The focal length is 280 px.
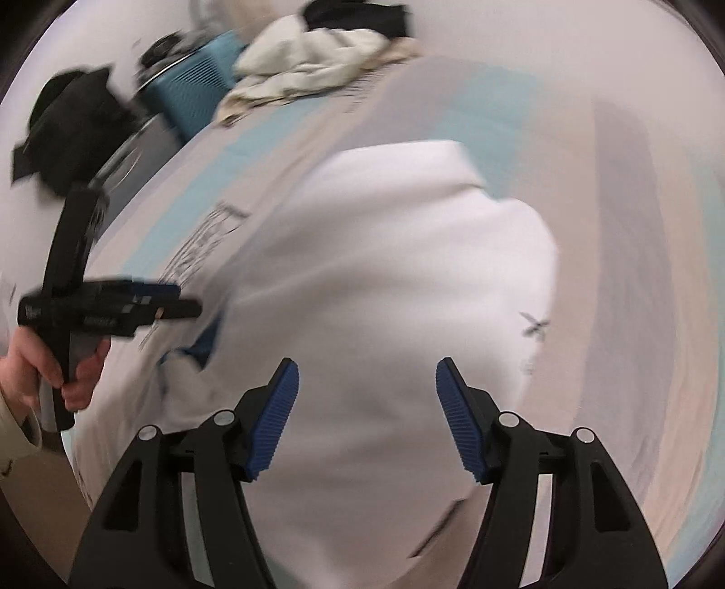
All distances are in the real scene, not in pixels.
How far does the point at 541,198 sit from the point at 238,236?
41.1 cm

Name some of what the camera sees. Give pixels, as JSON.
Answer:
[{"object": "white garment", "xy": [385, 281]}]

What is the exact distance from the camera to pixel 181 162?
549 mm

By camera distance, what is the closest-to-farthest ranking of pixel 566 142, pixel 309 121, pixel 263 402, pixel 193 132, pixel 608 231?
pixel 263 402, pixel 608 231, pixel 566 142, pixel 309 121, pixel 193 132

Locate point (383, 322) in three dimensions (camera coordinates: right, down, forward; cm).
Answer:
(0.8, 1.6, 17.9)

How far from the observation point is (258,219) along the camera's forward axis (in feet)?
1.197

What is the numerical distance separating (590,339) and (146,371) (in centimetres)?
50.1

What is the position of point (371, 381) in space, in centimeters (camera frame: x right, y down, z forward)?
(0.1, 5.4, 17.6)

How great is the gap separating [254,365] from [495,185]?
34.5 centimetres

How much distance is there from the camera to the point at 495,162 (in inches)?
13.60

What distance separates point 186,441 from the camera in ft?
0.207

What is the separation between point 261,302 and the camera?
0.198 metres

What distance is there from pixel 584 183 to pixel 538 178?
0.083 m

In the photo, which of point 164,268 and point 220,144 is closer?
point 164,268

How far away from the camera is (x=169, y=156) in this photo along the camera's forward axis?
0.664 meters

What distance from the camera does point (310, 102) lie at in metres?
0.543

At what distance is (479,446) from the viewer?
0.221 ft

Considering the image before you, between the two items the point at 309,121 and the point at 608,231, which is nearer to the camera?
the point at 608,231
